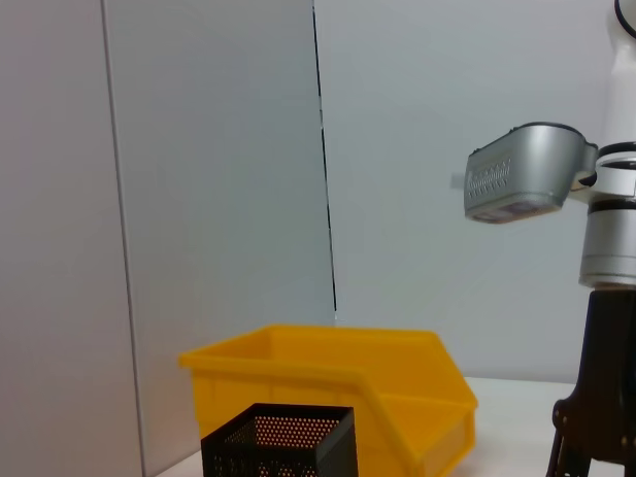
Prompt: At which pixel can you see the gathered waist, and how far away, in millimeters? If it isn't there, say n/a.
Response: n/a

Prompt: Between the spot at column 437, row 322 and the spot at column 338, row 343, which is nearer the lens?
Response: Pretty sure it's the spot at column 338, row 343.

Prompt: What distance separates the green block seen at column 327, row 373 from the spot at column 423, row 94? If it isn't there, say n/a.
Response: n/a

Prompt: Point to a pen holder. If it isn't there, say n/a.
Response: column 279, row 449

